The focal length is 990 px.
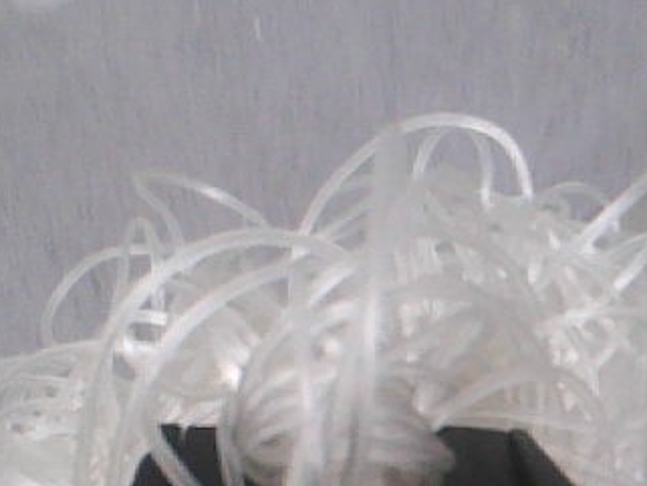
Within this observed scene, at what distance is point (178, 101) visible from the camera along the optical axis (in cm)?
47.2

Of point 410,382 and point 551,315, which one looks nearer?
point 410,382

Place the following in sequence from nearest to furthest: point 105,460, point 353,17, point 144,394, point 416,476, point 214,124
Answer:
point 416,476 < point 144,394 < point 105,460 < point 214,124 < point 353,17

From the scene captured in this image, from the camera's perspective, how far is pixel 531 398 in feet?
0.455

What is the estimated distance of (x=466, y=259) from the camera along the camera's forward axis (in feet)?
0.521

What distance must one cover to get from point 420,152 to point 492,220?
0.826ft

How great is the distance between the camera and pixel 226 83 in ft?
1.557

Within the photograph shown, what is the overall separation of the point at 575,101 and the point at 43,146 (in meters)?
0.244

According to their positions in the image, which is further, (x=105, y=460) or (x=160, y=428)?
(x=105, y=460)

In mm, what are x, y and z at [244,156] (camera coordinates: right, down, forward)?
(-35, -38, 441)

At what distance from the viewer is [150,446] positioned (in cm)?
10.6

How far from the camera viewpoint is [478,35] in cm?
46.5

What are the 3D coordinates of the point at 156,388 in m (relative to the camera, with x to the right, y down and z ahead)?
(-0.024, 0.021, 0.144)

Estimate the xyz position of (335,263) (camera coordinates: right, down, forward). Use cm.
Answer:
(0.2, 0.3, 13.0)

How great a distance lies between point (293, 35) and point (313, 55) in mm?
20

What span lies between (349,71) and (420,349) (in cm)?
35.0

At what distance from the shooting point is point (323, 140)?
0.439 m

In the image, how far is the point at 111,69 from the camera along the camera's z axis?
0.496m

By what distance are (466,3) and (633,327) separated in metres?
0.328

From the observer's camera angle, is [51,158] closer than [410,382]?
No

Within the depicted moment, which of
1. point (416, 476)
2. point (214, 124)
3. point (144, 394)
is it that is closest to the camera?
point (416, 476)

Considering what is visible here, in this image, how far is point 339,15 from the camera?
0.493 m
